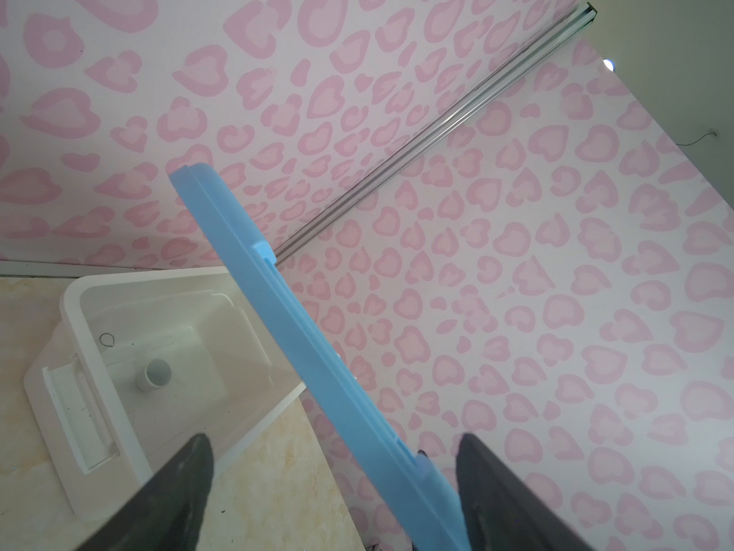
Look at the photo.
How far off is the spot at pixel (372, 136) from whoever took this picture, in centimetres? The depth is 65.5 centimetres.
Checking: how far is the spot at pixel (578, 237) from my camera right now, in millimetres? Maybe 696 millimetres.
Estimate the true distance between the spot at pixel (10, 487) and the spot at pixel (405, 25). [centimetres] About 73.1 centimetres, straight-line.
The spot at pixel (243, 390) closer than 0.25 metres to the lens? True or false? false
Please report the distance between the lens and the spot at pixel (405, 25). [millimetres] Estimated at 473 millimetres.
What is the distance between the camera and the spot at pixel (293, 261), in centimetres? I'd say 86.9 centimetres.
